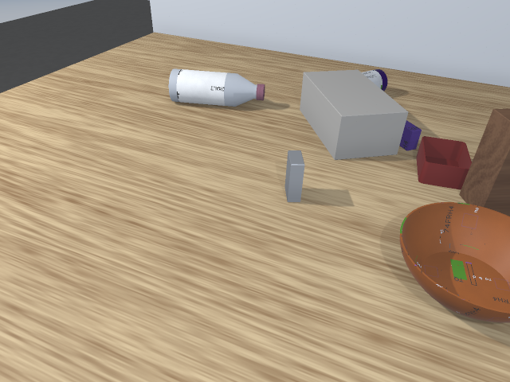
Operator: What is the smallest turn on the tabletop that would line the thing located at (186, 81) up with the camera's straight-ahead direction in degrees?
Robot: 83
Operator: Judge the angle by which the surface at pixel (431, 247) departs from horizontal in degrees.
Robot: 45
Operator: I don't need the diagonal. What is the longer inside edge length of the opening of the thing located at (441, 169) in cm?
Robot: 8.0
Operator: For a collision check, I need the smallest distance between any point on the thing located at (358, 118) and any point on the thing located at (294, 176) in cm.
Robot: 9.9
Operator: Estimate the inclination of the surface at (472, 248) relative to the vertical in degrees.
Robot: 44
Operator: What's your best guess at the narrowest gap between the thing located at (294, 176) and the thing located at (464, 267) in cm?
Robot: 13.4
